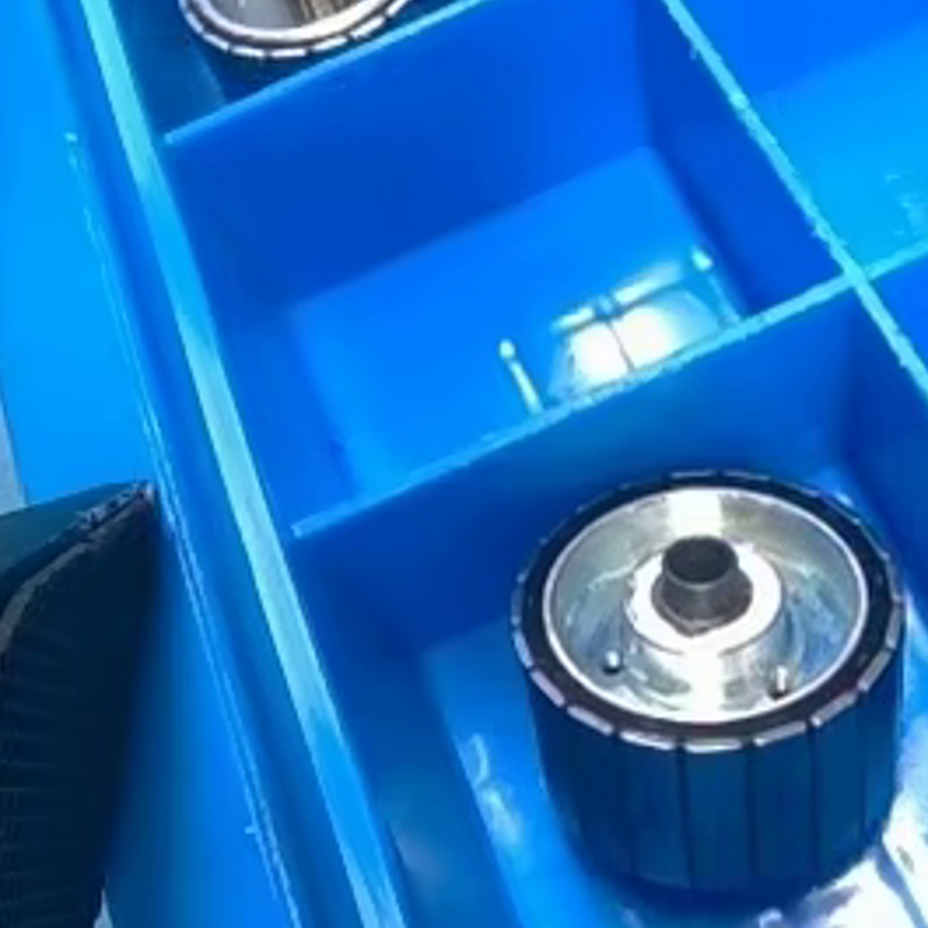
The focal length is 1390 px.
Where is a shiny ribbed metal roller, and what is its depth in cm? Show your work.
Pixel: (716, 614)
Endpoints: (709, 474), (709, 891)
Span in the image = 891 - 474 = 417 px
True span ≈ 3.4 cm
Distance = focal length × true span / span in the image = 1390 × 3.4 / 417 = 11.3 cm
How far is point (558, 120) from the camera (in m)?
0.157
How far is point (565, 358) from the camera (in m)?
0.155
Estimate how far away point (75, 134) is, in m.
0.126
